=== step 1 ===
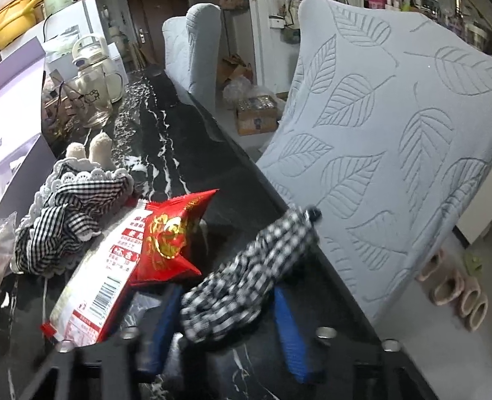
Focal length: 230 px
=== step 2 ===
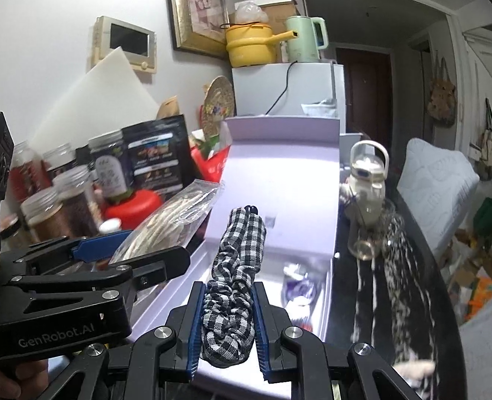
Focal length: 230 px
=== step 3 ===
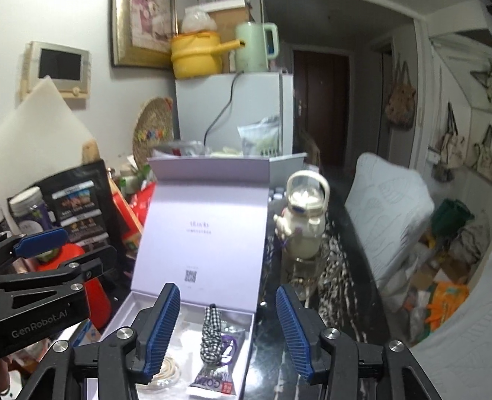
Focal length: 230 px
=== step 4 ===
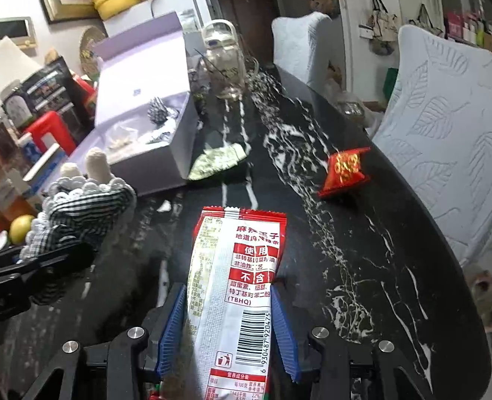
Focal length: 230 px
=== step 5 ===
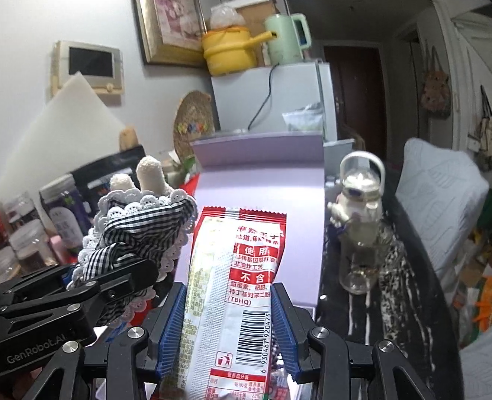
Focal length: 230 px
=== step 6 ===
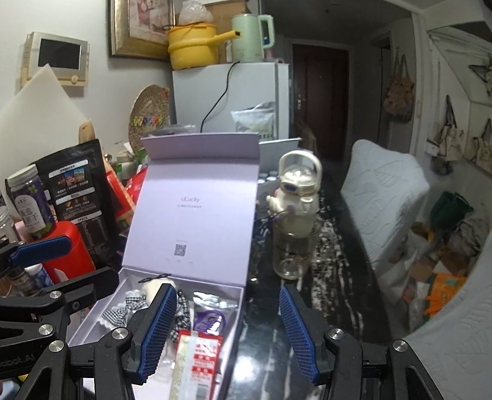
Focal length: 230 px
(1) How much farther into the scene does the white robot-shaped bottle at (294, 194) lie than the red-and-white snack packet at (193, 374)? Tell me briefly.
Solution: 24.7 cm behind.
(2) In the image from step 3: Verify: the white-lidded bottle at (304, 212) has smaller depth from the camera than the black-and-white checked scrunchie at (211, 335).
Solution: no
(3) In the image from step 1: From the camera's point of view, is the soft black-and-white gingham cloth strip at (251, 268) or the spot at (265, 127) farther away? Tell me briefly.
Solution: The spot at (265, 127) is the more distant one.
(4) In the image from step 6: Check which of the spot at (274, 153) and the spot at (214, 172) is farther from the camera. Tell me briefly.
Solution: The spot at (274, 153) is the more distant one.
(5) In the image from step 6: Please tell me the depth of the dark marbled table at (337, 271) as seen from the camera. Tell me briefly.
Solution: Looks like 42.6 cm.
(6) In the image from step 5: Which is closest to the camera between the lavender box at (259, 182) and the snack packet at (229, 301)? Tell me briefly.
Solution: The snack packet is nearer.
